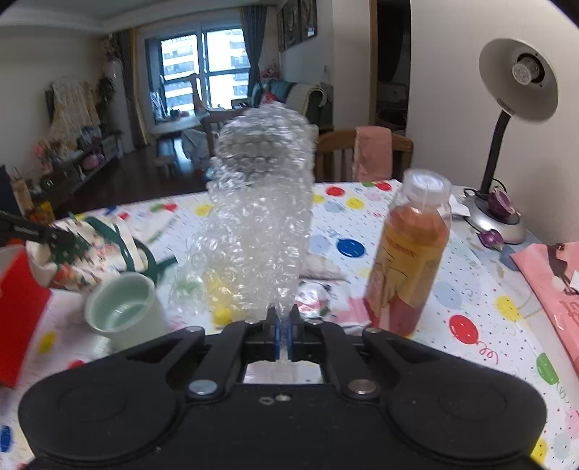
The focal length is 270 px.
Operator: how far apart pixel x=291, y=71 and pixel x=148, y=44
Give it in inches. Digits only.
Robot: 110.0
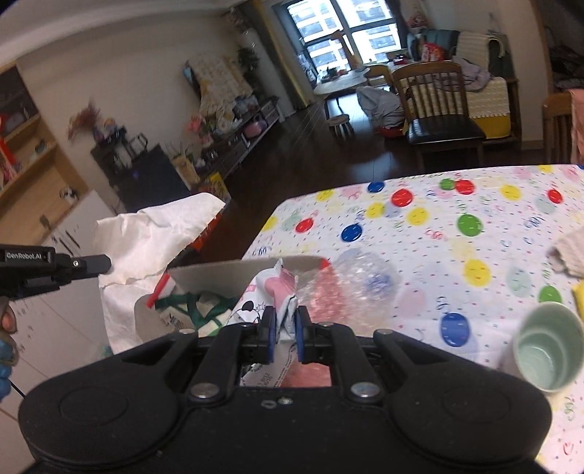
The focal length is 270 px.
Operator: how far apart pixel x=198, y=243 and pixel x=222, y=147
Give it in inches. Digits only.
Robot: 51.3
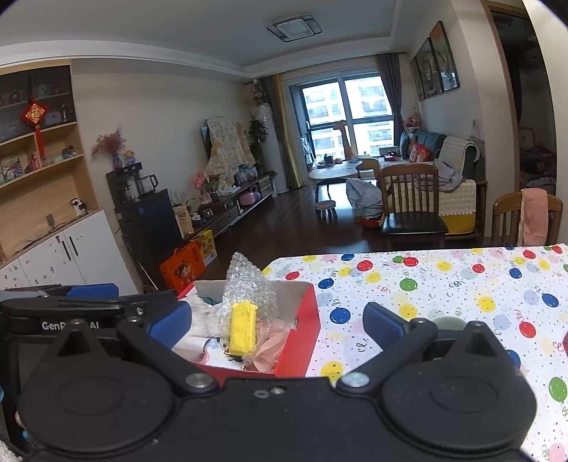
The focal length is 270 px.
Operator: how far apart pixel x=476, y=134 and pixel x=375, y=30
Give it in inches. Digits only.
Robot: 97.4
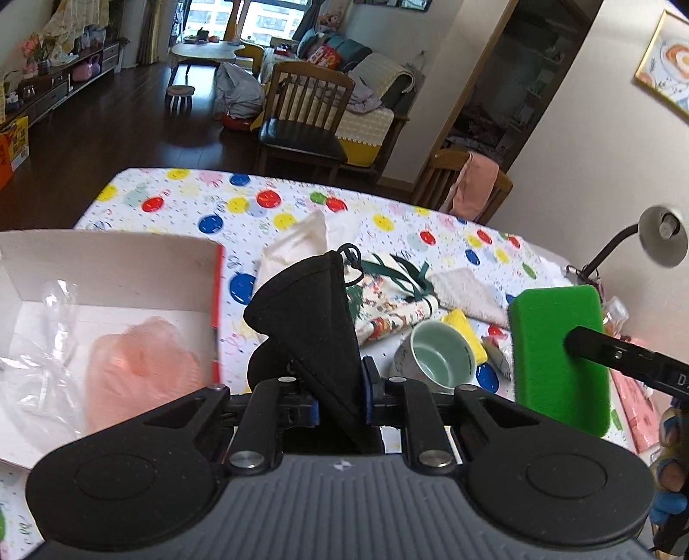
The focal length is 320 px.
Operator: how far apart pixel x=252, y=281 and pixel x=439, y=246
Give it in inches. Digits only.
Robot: 14.7
